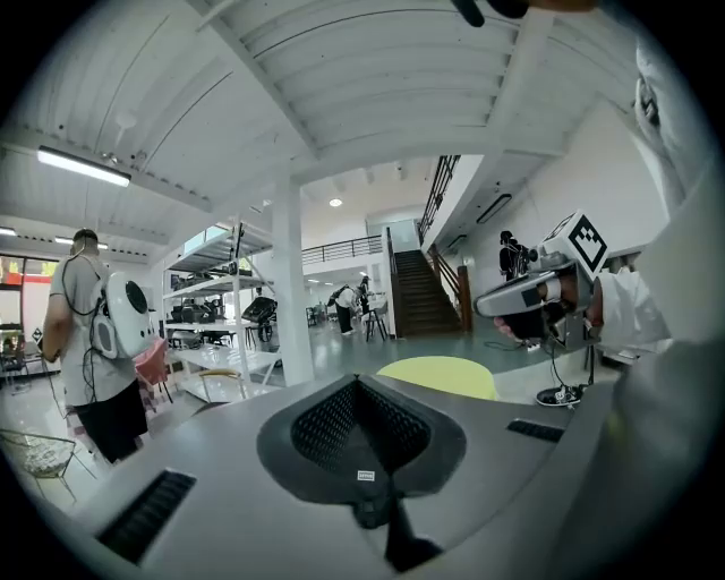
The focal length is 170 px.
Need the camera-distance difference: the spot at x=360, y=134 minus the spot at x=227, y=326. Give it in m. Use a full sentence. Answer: How much farther the spot at x=360, y=134 is than the spot at x=227, y=326 from the camera: 0.21 meters.
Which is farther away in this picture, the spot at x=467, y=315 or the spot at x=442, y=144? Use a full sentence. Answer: Checking the spot at x=467, y=315 against the spot at x=442, y=144, the farther from the camera turns out to be the spot at x=467, y=315.
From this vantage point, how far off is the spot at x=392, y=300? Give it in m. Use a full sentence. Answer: Looking through the camera, the spot at x=392, y=300 is about 3.30 meters away.
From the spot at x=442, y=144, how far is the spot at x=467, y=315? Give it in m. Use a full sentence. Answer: The Euclidean distance from the spot at x=442, y=144 to the spot at x=467, y=315 measures 2.83 meters.
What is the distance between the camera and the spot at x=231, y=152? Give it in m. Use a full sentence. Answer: From the viewpoint of this photo, the spot at x=231, y=152 is 1.29 meters away.
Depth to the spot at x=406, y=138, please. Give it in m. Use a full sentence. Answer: The distance between the camera and the spot at x=406, y=138 comes out to 1.38 meters.
